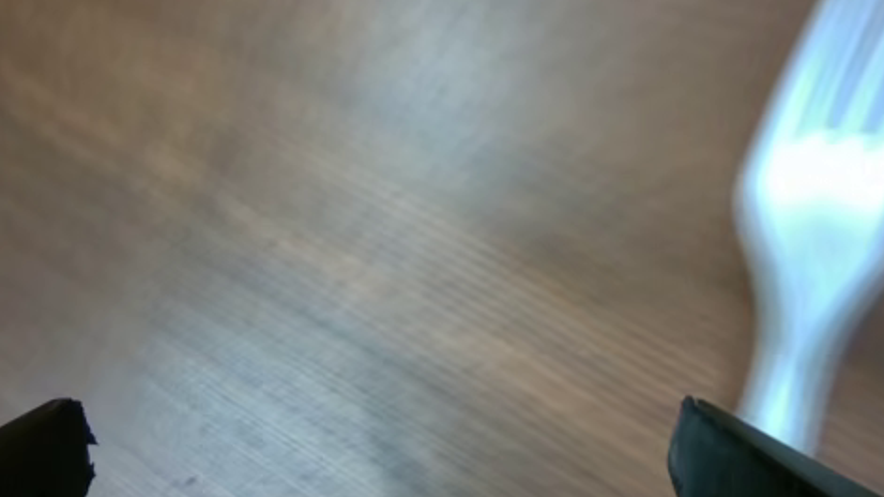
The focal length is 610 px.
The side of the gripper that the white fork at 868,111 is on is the right.
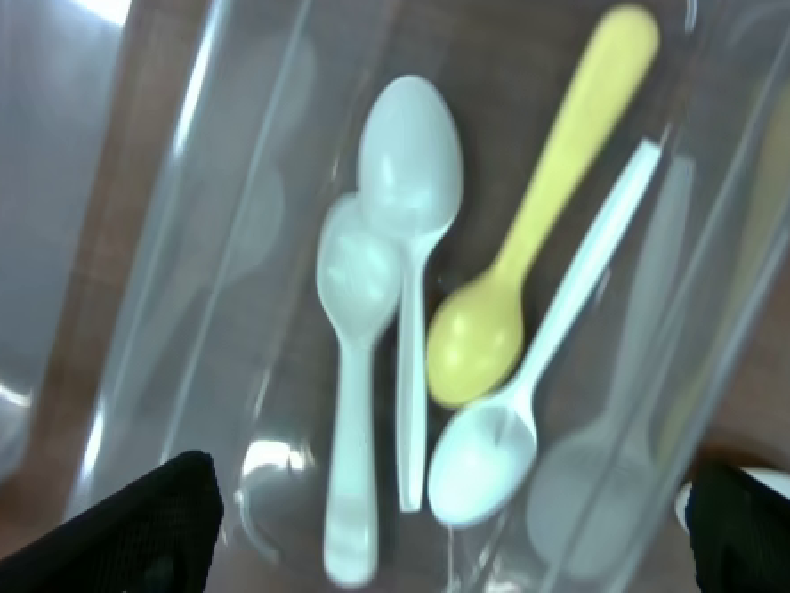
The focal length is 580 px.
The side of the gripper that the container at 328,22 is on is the left.
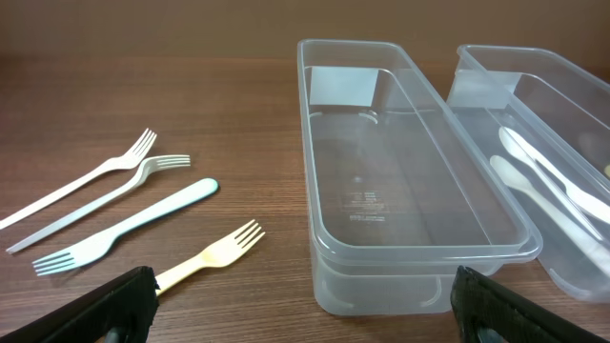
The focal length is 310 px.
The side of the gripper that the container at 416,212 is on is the right.
